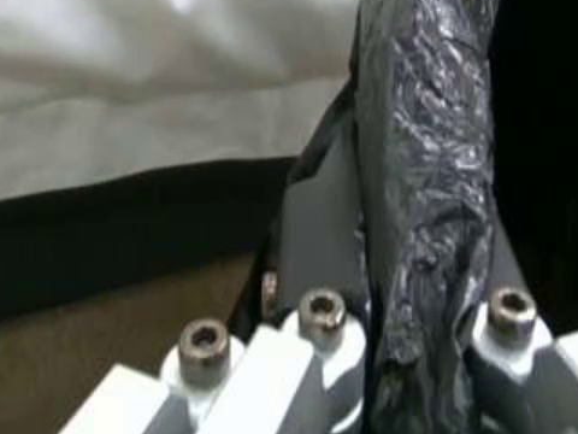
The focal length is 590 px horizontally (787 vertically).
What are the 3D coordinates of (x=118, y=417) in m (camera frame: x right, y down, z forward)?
(-0.022, 0.020, 0.080)

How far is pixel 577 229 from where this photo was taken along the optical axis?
0.23 m

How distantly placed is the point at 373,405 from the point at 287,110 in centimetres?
17.3

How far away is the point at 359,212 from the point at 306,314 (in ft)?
0.09

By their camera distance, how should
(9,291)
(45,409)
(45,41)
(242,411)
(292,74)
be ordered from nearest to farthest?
1. (242,411)
2. (45,41)
3. (292,74)
4. (9,291)
5. (45,409)

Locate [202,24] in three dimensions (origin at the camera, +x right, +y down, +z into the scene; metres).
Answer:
(-0.029, -0.049, 0.199)

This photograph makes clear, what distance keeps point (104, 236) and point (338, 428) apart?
263mm

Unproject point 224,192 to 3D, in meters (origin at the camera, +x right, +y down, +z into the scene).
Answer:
(-0.038, -0.012, 0.359)

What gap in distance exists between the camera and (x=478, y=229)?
0.10 m

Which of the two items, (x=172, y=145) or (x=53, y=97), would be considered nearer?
(x=53, y=97)

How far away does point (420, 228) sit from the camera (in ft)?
0.32

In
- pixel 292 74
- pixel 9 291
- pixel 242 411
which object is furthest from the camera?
pixel 9 291

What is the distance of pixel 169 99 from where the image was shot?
0.736 ft

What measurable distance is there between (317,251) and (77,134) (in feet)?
0.46

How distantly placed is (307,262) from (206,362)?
0.03 m

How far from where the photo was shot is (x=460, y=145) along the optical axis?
10.4 centimetres

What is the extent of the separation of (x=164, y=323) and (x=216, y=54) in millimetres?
426

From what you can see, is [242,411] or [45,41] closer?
[242,411]

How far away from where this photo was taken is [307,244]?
0.11m

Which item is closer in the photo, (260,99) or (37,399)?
(260,99)

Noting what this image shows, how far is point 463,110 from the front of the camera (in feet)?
0.35

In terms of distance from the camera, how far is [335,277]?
0.345 feet

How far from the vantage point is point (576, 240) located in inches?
9.23
